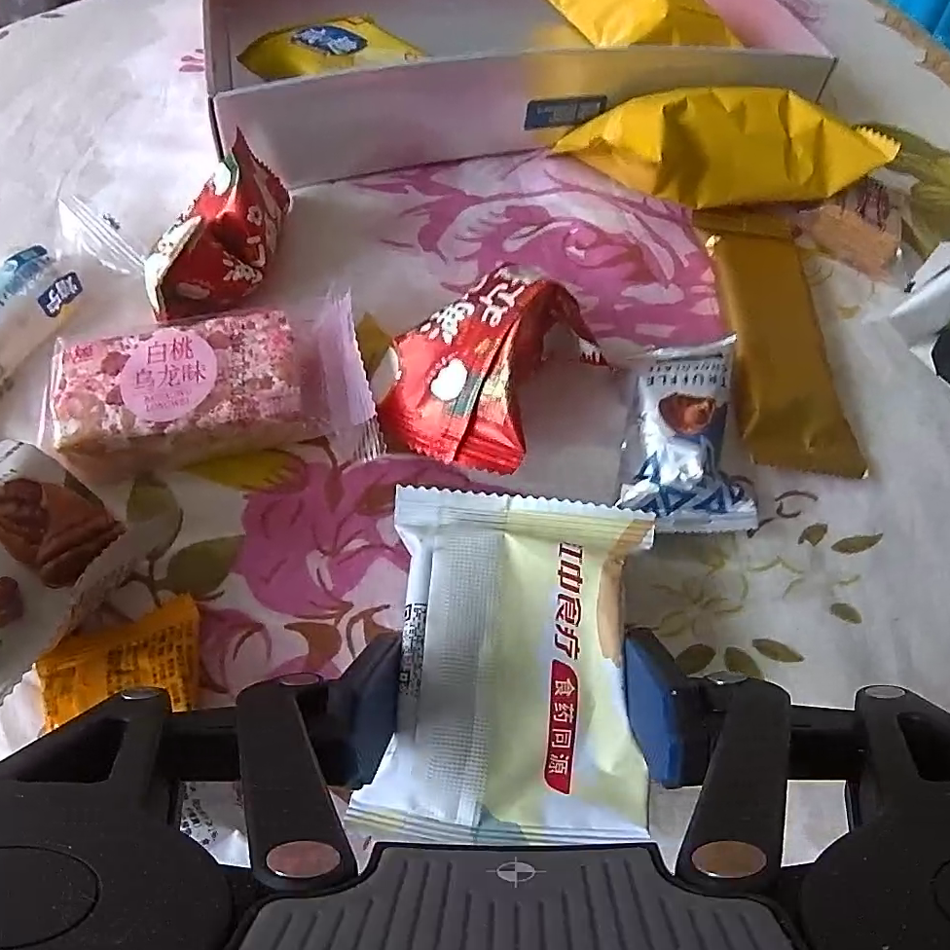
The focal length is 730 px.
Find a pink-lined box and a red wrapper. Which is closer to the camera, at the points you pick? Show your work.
Pink-lined box: pixel (361, 118), depth ≈ 22.2 cm
Red wrapper: pixel (479, 373), depth ≈ 17.9 cm
Comparison: 17.9 < 22.2
Closer: red wrapper
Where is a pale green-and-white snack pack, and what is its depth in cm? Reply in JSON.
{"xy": [519, 652], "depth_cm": 14.7}
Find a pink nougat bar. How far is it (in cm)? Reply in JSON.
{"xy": [184, 392], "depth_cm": 17.0}
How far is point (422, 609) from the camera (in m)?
0.149
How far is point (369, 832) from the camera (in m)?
0.131
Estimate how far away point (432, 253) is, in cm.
23.3
